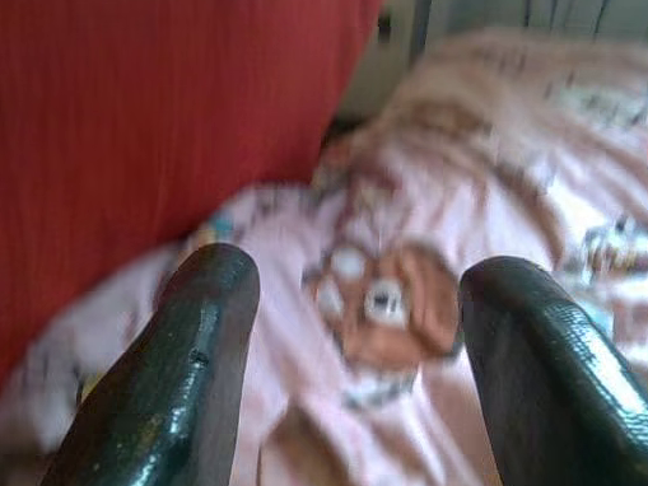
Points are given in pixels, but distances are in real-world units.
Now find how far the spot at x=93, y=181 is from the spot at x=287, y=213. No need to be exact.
0.34 m
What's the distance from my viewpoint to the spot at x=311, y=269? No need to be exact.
0.56 m
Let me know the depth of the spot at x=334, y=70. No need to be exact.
0.64 m
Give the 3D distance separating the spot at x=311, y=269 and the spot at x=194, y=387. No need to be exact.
0.50 m
